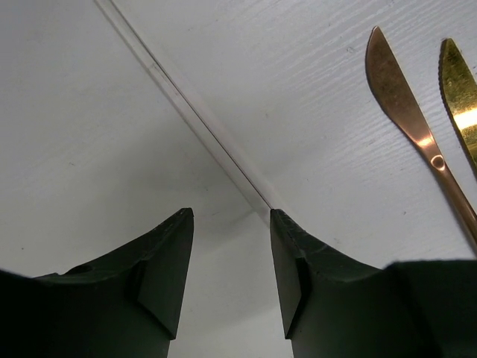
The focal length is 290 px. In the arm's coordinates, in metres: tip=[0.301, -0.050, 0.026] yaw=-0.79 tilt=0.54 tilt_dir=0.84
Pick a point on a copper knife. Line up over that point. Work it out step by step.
Copper knife: pixel (399, 89)
Going straight down, the gripper lands at: (231, 202)
Gap right in the picture ≈ 0.082 m
Gap up in the picture ≈ 0.060 m
Picture right, in the arm's axes = (cos(yaw), sin(yaw)) = (cos(-0.79), sin(-0.79)) = (0.704, -0.710)
Picture up, in the arm's axes = (-sin(yaw), cos(yaw)) = (0.710, 0.704)
Move = gap right × picture right + gap up × picture up = 0.082 × (0.704, -0.710) + 0.060 × (0.710, 0.704) = (0.100, -0.016) m
Goal = tip + move = (0.301, -0.050) + (0.100, -0.016) = (0.401, -0.066) m
Length of the move = √(0.100² + (-0.016)²) = 0.101 m
Lined up before moving (within 0.02 m)? 0.101 ≥ 0.02, so no
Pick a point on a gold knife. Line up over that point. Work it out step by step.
Gold knife: pixel (458, 93)
Going straight down, the gripper lands at: (231, 202)
Gap right in the picture ≈ 0.110 m
Gap up in the picture ≈ 0.058 m
Picture right, in the arm's axes = (cos(yaw), sin(yaw)) = (cos(-0.79), sin(-0.79)) = (0.704, -0.710)
Picture up, in the arm's axes = (-sin(yaw), cos(yaw)) = (0.710, 0.704)
Move = gap right × picture right + gap up × picture up = 0.110 × (0.704, -0.710) + 0.058 × (0.710, 0.704) = (0.119, -0.037) m
Goal = tip + move = (0.301, -0.050) + (0.119, -0.037) = (0.420, -0.087) m
Length of the move = √(0.119² + (-0.037)²) = 0.125 m
Lined up before moving (within 0.02 m)? 0.125 ≥ 0.02, so no
